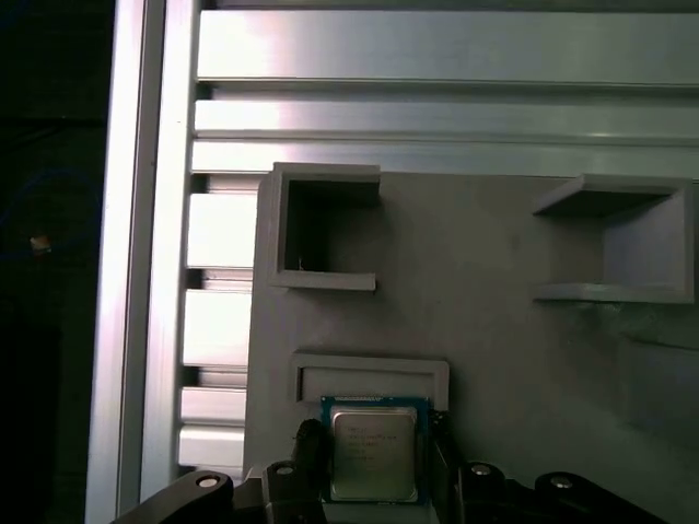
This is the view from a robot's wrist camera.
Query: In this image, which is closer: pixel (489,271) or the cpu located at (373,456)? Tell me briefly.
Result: The cpu located at (373,456) is nearer.
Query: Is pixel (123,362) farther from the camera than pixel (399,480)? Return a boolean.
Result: true
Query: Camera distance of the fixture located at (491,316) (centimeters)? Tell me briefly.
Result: 16.7 cm or so.
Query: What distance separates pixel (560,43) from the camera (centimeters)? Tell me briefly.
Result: About 18.0 cm from the camera.
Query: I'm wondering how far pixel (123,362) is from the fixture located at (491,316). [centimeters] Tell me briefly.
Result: Roughly 15.1 cm in a straight line.
